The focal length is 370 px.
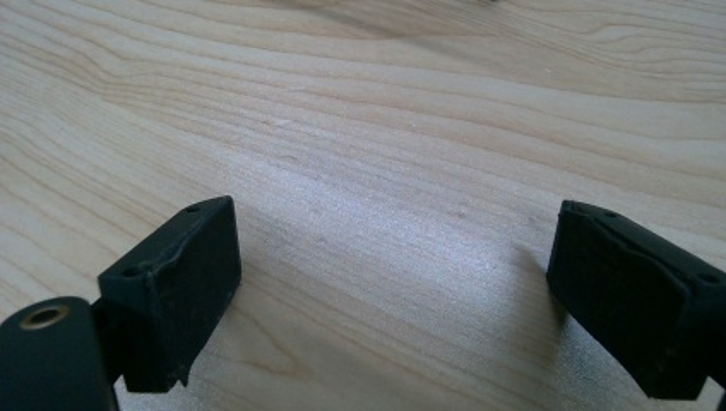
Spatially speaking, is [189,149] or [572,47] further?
[572,47]

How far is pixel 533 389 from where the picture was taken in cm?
8.8

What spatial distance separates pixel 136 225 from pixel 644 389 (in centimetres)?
12.3

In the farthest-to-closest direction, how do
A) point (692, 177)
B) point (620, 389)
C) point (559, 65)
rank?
1. point (559, 65)
2. point (692, 177)
3. point (620, 389)

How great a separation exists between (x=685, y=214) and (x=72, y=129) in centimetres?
19.3

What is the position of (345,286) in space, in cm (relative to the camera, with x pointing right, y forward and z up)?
(-0.5, 9.9, -2.2)

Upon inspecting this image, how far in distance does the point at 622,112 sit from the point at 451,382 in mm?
107

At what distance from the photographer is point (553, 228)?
107 mm

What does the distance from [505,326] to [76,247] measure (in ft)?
0.390

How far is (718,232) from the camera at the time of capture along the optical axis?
106mm

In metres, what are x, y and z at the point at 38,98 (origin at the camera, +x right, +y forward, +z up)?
(-0.112, 0.128, 0.037)

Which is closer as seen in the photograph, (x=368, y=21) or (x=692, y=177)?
(x=692, y=177)

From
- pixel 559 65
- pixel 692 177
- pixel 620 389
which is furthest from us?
pixel 559 65

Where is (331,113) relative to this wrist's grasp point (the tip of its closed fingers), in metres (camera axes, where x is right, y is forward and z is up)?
(-0.019, 0.013, 0.037)

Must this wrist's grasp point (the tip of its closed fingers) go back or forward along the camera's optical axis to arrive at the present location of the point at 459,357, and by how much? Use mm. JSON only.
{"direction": "back", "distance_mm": 21}

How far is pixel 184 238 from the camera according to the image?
6.8 cm

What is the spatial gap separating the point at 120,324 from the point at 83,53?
0.417 feet

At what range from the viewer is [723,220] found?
4.25 inches

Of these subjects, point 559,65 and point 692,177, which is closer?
point 692,177

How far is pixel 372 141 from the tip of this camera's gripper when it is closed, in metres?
0.029

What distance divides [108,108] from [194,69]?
0.031 metres

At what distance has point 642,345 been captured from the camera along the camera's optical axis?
62mm

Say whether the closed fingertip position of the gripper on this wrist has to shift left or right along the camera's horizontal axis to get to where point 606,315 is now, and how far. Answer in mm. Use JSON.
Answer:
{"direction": "right", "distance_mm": 37}

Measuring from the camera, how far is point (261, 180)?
0.372 feet

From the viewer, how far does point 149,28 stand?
144 mm

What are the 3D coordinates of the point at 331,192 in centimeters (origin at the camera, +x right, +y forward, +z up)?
(-0.9, 11.2, 0.4)

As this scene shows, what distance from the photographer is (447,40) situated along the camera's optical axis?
0.463 ft
